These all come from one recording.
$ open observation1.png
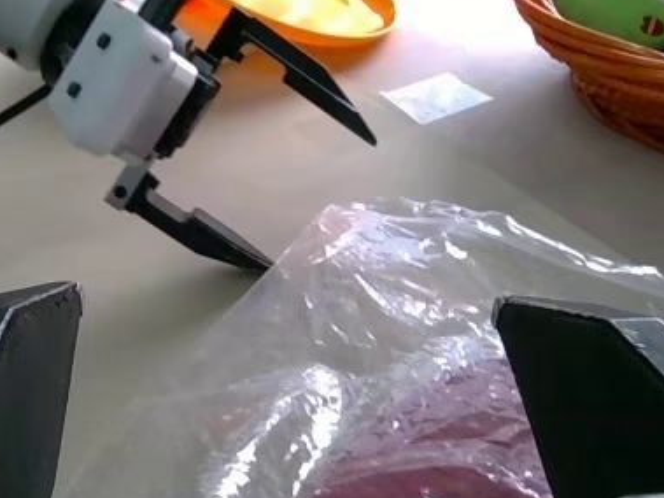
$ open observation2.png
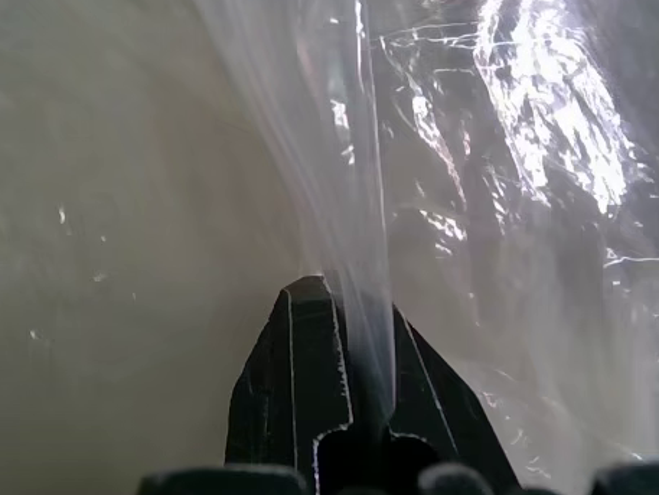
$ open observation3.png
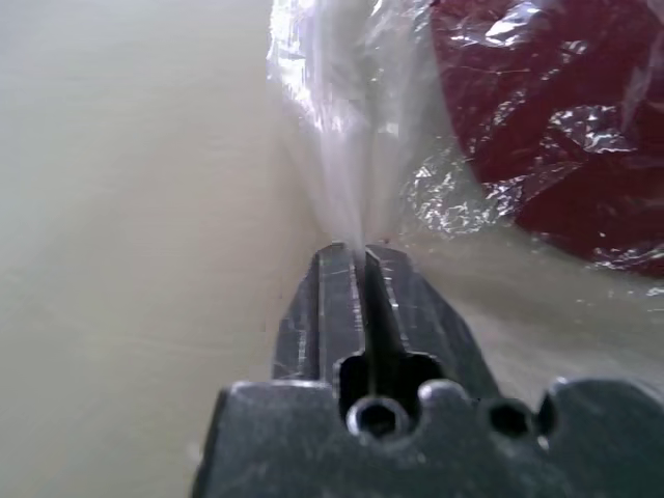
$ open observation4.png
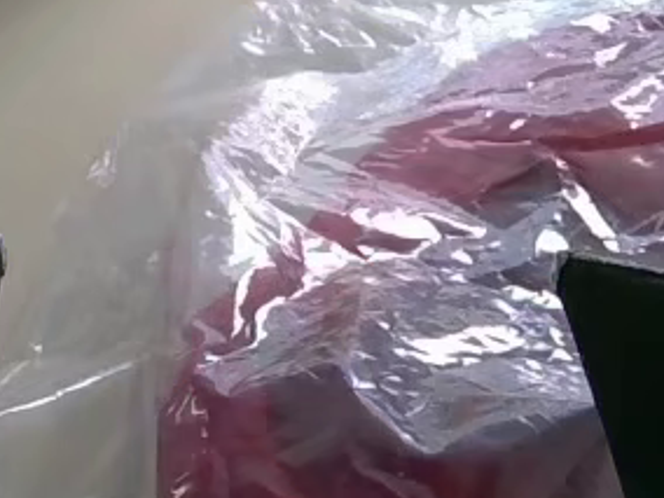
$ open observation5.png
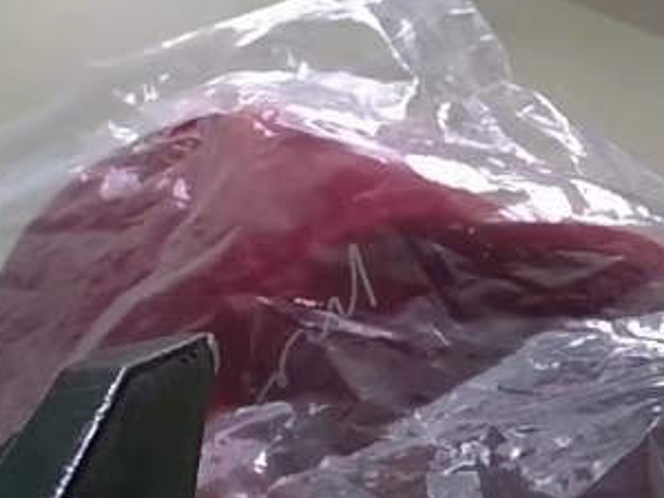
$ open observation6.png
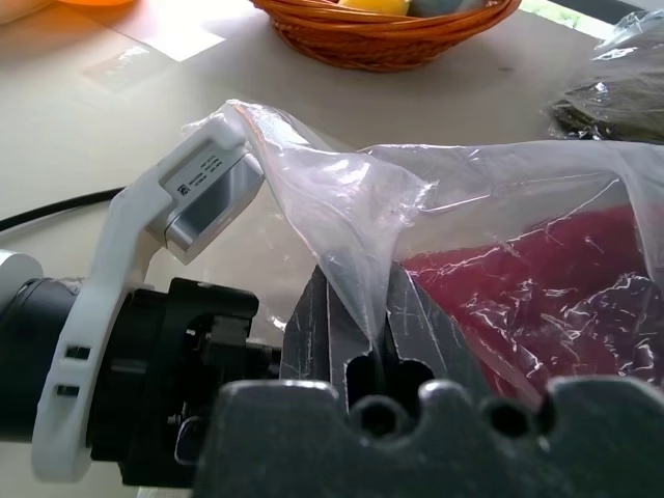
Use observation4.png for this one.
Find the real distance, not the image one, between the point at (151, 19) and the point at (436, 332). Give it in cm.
Approx. 23.7 cm.

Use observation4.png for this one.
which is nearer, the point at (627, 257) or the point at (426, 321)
The point at (627, 257).

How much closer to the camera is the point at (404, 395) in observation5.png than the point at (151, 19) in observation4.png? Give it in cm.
20.1 cm.

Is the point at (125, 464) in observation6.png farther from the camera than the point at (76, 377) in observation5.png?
Yep.

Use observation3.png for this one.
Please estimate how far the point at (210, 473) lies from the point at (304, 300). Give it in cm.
Approx. 3.5 cm.

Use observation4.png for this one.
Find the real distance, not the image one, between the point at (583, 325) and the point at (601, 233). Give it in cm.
Approx. 3.9 cm.

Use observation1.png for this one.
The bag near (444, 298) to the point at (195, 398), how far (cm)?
Approx. 9.6 cm.

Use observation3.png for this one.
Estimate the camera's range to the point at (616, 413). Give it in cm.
Approx. 5.3 cm.

